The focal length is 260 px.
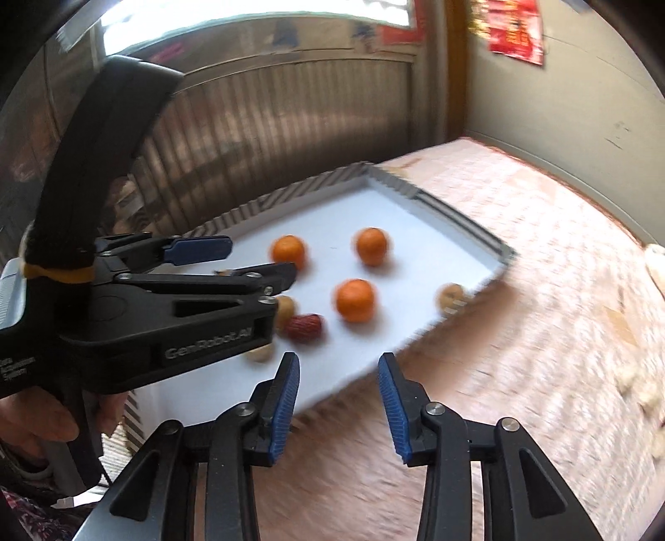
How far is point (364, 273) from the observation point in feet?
0.72

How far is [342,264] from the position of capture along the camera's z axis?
22.9 centimetres

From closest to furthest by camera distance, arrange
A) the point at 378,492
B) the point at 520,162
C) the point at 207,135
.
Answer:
1. the point at 378,492
2. the point at 207,135
3. the point at 520,162

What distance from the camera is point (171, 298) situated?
7.4 cm

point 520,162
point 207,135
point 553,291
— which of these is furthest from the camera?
point 520,162

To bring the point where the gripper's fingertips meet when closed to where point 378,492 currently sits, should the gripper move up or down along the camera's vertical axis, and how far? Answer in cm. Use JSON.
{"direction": "down", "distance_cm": 7.6}

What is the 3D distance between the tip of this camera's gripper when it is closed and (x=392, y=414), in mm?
48

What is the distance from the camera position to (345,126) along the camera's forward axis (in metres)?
0.42

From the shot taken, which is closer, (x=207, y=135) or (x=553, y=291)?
(x=553, y=291)

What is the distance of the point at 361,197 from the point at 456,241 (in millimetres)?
130

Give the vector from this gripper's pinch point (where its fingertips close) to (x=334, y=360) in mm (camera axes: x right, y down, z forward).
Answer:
(-1, 8, 42)

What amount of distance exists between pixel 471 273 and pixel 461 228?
44mm

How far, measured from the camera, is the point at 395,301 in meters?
0.20

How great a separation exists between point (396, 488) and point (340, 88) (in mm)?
551

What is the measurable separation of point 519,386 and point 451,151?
461 millimetres

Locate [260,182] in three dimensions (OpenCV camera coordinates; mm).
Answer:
(-123, -188, 387)

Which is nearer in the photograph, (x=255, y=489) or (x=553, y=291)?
(x=255, y=489)

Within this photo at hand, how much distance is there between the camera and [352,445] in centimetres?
13.4

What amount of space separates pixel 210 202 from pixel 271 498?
0.38 m

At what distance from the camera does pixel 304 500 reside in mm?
114

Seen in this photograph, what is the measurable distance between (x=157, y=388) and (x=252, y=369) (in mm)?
91

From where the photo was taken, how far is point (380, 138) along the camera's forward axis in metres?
0.49

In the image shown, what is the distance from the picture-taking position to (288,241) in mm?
213

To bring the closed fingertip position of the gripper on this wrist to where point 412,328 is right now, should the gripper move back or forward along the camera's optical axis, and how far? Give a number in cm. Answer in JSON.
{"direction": "forward", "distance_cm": 5.1}

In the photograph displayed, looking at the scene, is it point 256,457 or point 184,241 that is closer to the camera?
point 256,457

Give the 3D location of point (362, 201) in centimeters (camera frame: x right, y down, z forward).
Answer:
(3.4, -11.4, 29.3)

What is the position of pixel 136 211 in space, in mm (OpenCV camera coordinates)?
(-274, -117, 263)
